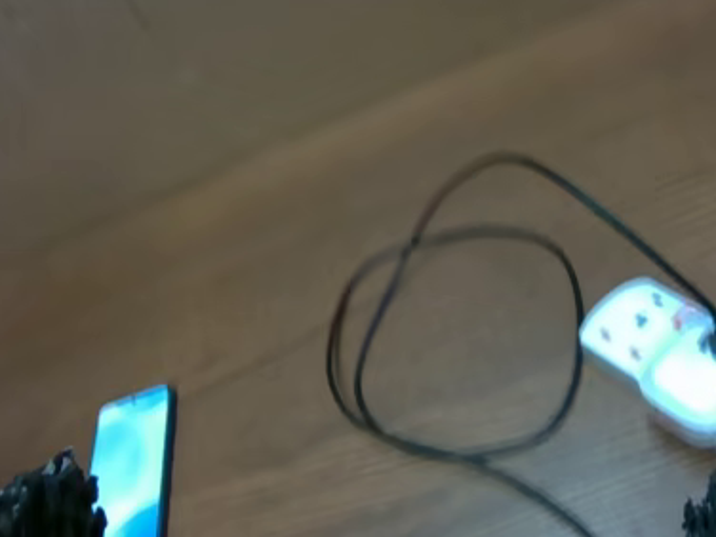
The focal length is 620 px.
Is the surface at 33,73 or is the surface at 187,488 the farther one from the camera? surface at 33,73
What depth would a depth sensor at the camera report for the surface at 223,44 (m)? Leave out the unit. 0.616
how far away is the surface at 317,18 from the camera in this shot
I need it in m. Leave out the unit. 0.606
